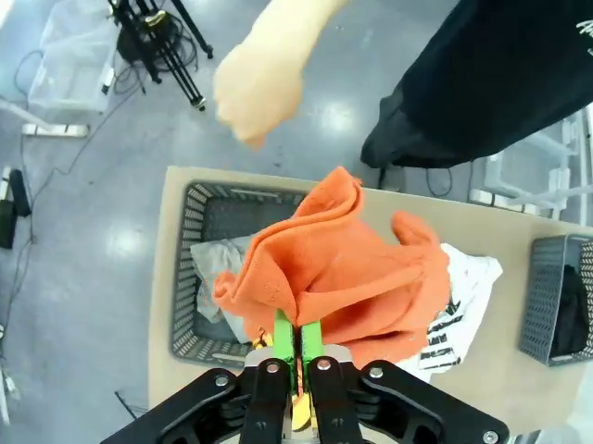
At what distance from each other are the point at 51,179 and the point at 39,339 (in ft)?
3.024

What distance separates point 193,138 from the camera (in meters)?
1.524

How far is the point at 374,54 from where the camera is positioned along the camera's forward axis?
157.6 cm

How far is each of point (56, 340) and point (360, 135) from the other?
1.964m

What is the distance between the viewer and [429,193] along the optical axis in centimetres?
161.9

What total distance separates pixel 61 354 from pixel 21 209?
84.4cm

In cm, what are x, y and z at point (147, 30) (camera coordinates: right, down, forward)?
(-48.4, -62.8, 89.2)

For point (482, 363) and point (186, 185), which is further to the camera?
point (482, 363)

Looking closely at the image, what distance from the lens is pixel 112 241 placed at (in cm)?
148.7

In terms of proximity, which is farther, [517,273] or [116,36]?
[116,36]

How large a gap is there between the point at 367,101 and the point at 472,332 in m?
1.270

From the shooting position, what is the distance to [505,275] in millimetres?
657

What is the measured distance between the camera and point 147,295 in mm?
1482

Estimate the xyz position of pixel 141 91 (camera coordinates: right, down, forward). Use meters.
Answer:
(-0.807, -0.690, 1.528)

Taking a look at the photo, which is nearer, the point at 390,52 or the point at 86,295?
the point at 86,295

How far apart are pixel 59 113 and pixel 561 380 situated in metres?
2.507

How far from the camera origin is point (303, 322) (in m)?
0.132

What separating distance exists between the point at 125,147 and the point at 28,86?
38.52 inches

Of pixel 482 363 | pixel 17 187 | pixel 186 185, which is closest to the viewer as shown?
pixel 186 185

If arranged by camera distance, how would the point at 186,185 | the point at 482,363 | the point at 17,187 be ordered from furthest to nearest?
the point at 17,187 → the point at 482,363 → the point at 186,185

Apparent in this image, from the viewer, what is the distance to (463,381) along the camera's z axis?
0.642m

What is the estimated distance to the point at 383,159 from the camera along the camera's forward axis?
1.135 metres

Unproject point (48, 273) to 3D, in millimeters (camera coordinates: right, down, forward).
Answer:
(-1348, 274, 1461)
